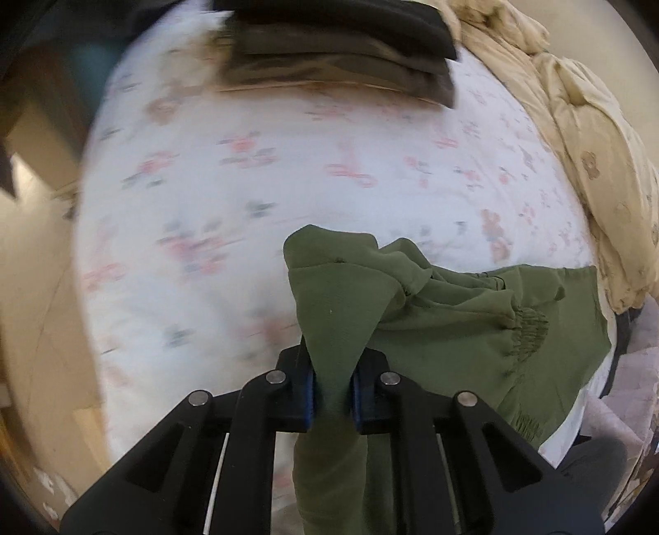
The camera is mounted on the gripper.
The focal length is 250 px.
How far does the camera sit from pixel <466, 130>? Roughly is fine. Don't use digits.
Thirty-one centimetres.
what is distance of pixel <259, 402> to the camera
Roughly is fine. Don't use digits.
Seven centimetres.
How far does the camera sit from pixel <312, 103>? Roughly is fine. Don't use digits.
Twenty-four centimetres.
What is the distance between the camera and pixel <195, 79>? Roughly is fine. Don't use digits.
Nineteen centimetres.
